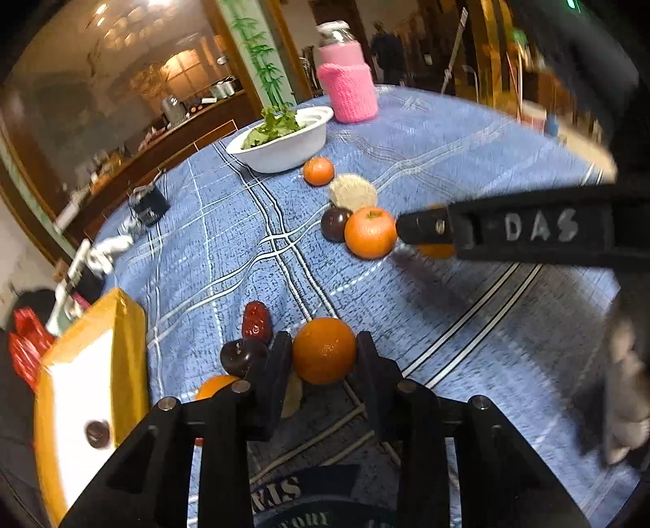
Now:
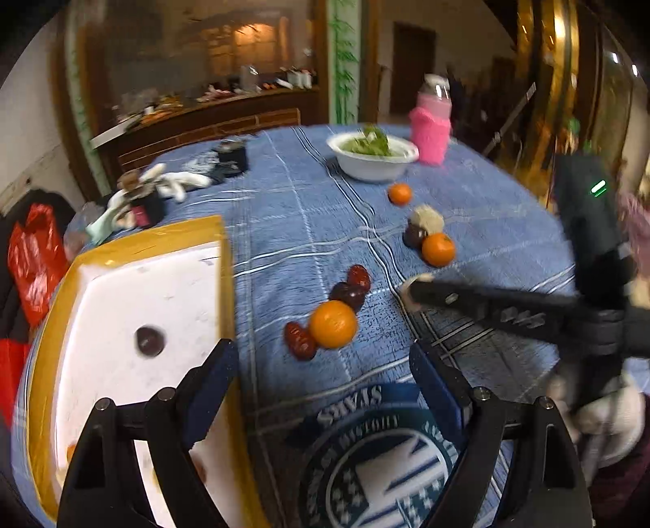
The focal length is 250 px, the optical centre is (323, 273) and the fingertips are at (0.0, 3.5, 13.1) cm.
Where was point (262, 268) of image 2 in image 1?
[167, 332]
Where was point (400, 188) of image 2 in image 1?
[313, 165]
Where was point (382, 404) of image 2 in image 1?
[301, 499]
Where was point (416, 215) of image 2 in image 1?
[332, 193]
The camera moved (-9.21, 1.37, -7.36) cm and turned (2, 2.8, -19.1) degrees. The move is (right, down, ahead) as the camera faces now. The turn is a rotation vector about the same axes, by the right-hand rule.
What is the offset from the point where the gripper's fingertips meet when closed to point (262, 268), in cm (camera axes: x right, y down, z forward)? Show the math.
Same point in image 1: (167, 332)
Lens distortion: too large to triangulate
Estimated depth ~ 24.4 cm
Right of the camera = (x - centre x) * depth / focal length = (262 - 323) * 24.4 / 250 = -6.0 cm
Down from the camera = (y - centre y) * depth / focal length = (268 - 273) * 24.4 / 250 = -0.5 cm
From the fingertips = (right, down, depth) - fingertips = (-6.0, -0.5, 24.4) - (0.0, 3.5, 13.1) = (-6.0, -4.0, 11.3) cm
Between the fingers? no
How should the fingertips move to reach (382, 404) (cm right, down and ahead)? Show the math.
Same point in image 1: (301, 499)
Lens distortion: too large to triangulate
Estimated depth ~ 15.3 cm
Right of the camera ~ 4.0 cm
Down from the camera ~ 9.1 cm
From the fingertips = (right, down, depth) - fingertips = (4.0, 9.1, 15.3) - (0.0, 3.5, 13.1) = (4.0, 5.6, 2.2) cm
Between the fingers? no
